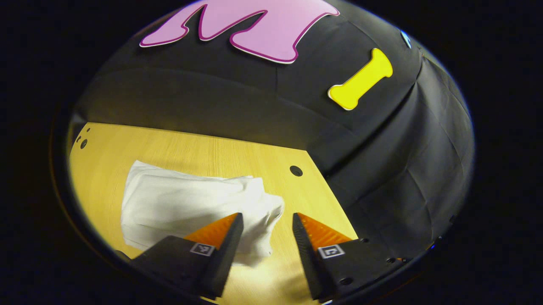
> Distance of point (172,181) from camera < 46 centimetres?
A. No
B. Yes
B.
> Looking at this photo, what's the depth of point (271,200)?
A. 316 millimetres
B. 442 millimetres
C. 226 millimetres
A.
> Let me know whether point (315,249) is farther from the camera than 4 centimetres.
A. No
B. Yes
B.
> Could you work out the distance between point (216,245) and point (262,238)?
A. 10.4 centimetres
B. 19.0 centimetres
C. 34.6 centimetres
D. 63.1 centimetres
B.
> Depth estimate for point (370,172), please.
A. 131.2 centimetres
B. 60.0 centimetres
B.
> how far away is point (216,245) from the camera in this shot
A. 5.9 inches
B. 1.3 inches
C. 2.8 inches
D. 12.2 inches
C.
